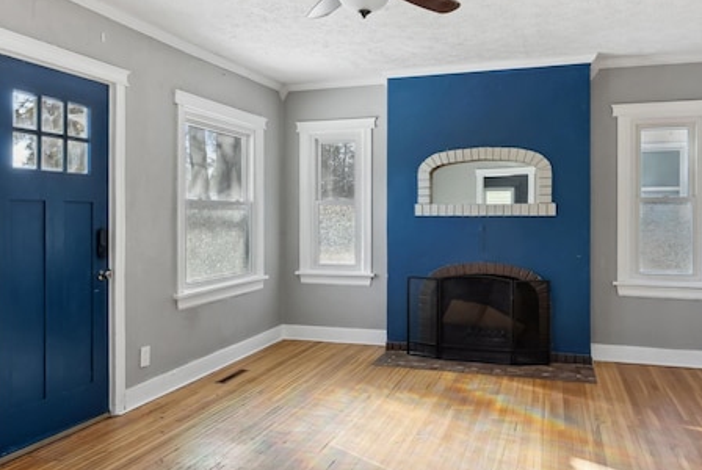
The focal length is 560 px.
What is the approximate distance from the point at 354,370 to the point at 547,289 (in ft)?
5.96

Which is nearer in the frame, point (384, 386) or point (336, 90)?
point (384, 386)

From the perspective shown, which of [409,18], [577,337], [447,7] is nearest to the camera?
[447,7]

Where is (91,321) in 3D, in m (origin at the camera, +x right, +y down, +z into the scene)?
(-1.63, 0.54, 3.62)

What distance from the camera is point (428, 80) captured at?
524 cm

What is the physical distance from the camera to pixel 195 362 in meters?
4.53

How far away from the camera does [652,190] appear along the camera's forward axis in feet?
16.0

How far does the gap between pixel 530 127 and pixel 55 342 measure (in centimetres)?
400

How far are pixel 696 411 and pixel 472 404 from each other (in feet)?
4.81

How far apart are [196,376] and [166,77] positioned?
232 cm

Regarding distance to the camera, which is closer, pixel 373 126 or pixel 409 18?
pixel 409 18

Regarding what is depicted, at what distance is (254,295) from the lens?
5414 millimetres

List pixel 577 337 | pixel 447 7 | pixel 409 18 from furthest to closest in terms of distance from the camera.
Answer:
pixel 577 337 > pixel 409 18 > pixel 447 7

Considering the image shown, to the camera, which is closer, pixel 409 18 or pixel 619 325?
pixel 409 18

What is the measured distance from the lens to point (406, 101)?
5325 millimetres

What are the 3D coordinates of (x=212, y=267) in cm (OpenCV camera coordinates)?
(-119, 27, 488)

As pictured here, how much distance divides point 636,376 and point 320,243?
3.12 meters

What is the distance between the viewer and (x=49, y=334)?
331 cm

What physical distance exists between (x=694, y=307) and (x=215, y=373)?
406 cm

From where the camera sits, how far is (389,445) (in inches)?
129

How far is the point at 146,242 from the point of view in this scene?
4018 mm

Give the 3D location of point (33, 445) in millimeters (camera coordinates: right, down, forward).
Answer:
(-1774, 1175, 3248)

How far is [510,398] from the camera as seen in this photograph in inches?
160
